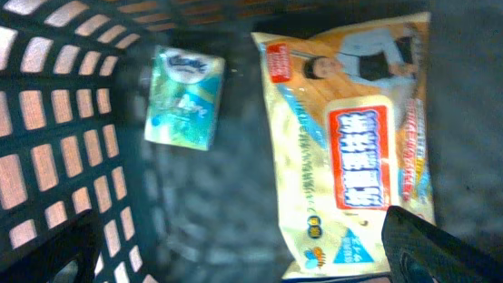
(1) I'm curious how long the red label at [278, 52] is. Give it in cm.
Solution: It measures roughly 2.8 centimeters.
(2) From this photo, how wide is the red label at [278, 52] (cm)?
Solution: It's about 1.6 centimeters across.
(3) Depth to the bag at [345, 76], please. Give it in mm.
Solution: It's roughly 213 millimeters from the lens.
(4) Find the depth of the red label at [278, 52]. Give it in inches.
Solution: 8.5 inches from the camera.
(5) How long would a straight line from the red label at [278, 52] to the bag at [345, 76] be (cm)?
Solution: About 5.2 centimeters, straight-line.
